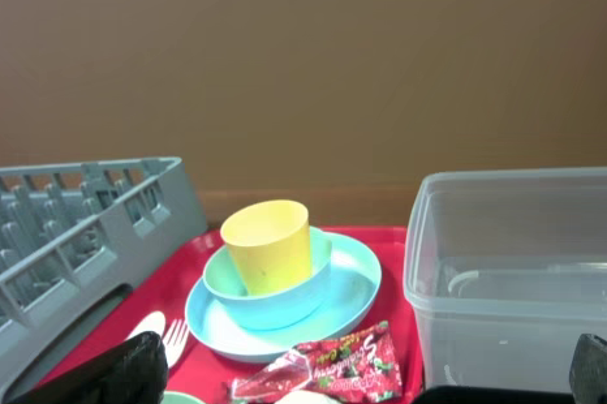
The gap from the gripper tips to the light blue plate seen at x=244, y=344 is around 11 inches.
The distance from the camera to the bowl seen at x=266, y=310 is 14 inches.
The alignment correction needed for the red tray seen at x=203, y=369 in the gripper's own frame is 5 inches left and 8 inches down.
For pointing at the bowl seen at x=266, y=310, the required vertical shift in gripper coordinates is down.
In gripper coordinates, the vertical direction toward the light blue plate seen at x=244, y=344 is down.
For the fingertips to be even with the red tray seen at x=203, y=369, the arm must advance 7 inches.
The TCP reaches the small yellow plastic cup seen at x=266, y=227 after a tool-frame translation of 3 inches left, 4 inches down and 9 inches forward.
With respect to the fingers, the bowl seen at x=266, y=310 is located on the left.
